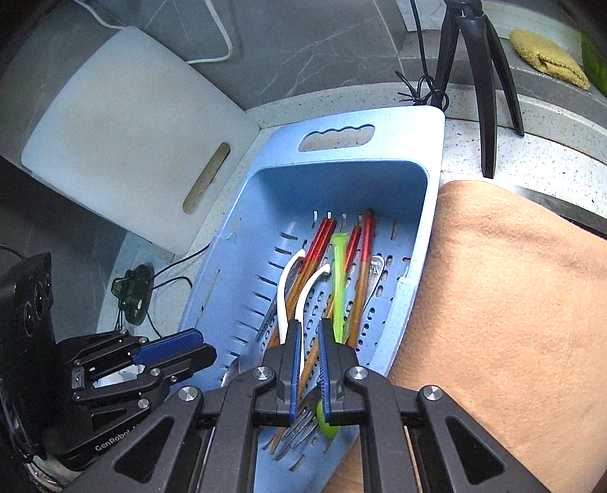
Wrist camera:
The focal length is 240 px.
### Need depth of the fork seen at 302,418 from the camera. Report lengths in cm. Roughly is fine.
Approx. 16 cm

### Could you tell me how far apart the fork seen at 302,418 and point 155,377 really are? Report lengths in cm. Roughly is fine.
Approx. 12 cm

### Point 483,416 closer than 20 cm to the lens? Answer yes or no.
Yes

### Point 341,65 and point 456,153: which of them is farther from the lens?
Point 341,65

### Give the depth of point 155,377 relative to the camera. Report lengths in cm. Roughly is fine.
Approx. 11 cm

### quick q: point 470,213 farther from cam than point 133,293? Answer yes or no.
No

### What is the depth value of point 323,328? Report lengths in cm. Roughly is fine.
Approx. 11 cm

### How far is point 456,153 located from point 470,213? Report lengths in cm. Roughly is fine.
Approx. 12 cm

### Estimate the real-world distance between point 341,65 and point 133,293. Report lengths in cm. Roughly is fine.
Approx. 55 cm

